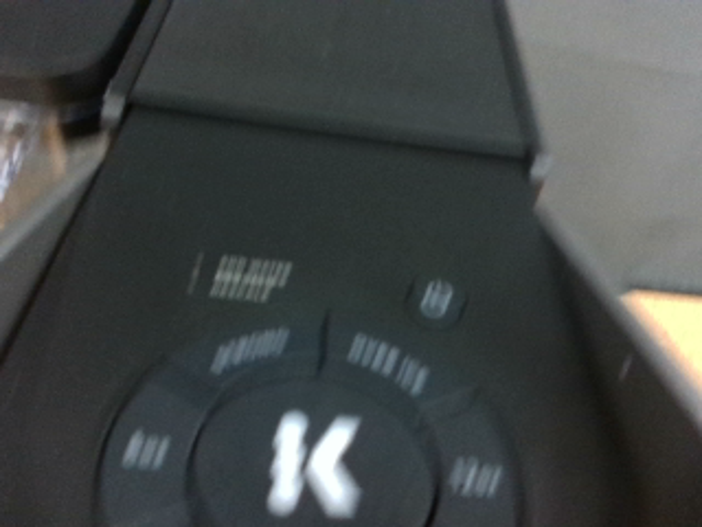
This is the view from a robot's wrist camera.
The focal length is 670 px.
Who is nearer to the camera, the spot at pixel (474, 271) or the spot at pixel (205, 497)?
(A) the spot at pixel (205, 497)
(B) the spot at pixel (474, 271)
(A)
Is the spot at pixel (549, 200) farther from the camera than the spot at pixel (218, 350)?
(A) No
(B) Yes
(B)
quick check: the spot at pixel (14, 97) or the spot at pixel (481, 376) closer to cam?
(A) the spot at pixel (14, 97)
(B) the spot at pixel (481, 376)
(B)
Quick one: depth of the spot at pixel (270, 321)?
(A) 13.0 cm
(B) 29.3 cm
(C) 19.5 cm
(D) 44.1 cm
(A)
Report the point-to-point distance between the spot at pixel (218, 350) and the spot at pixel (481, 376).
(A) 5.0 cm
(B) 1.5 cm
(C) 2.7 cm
(A)
